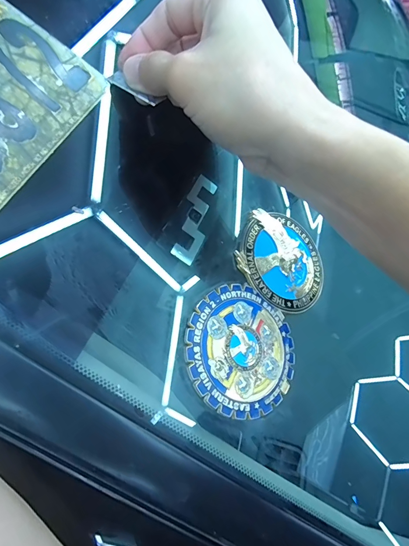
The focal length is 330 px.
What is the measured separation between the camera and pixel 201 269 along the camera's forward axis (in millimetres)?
194

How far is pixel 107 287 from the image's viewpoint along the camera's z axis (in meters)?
0.163

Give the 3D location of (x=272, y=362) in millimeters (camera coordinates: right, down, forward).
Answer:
(40, 53, 194)

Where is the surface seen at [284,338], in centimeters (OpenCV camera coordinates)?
(5.0, 4.1, 20.4)

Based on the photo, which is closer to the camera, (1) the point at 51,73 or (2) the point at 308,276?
(1) the point at 51,73

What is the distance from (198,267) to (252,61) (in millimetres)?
105

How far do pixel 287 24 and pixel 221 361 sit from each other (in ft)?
4.678

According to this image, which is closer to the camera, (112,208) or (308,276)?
(112,208)

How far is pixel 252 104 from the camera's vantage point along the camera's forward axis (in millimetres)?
143

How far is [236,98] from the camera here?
0.145 m

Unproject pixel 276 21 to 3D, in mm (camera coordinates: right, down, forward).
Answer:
(254, -882, 1147)

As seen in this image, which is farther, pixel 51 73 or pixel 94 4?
pixel 94 4

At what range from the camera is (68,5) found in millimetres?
201

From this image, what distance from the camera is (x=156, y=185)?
19.6cm

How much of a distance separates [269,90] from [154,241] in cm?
9.4

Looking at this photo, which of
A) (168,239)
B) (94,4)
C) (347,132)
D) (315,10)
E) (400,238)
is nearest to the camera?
(347,132)

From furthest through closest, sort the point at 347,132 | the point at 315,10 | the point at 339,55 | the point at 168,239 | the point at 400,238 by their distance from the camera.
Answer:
the point at 339,55, the point at 315,10, the point at 168,239, the point at 400,238, the point at 347,132

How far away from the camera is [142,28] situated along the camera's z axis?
0.609 ft

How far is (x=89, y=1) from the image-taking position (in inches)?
8.32

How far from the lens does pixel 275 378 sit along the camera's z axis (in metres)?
0.192

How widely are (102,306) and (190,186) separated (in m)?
0.096

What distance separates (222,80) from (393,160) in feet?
0.276
